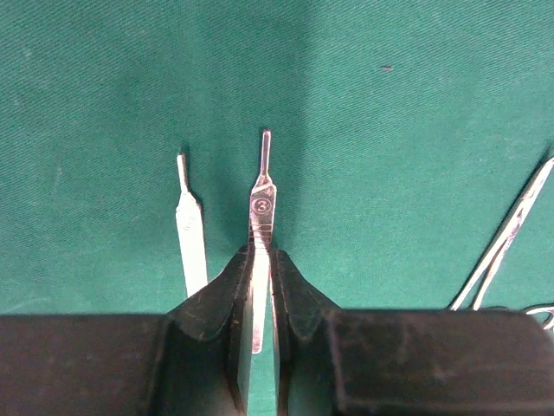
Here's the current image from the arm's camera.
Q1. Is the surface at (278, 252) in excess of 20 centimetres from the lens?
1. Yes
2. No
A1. 2

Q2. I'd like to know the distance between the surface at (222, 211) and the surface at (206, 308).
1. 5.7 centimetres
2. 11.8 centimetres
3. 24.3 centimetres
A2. 1

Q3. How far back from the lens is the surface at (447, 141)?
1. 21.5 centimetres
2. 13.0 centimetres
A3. 2

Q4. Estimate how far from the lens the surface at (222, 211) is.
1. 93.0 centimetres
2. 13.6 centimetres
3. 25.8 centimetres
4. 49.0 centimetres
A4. 2

